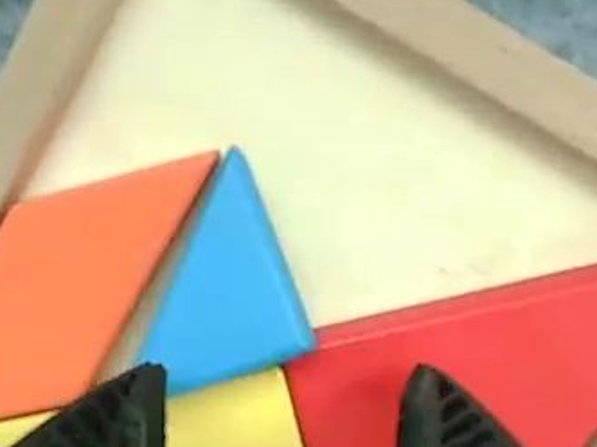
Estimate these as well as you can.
<question>Along the viewing direction, how far away is the orange parallelogram seen at (x=62, y=280) (centimeters)? Format: JSON</question>
<answer>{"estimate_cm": 13.0}</answer>
<question>Let me know the depth of the wooden tray seen at (x=62, y=38). Answer in centimeters. Format: JSON</question>
<answer>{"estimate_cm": 12.3}</answer>
<question>The point at (x=454, y=40) from the orange parallelogram seen at (x=62, y=280), distance (centimeters)? Format: JSON</question>
<answer>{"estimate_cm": 7.1}</answer>
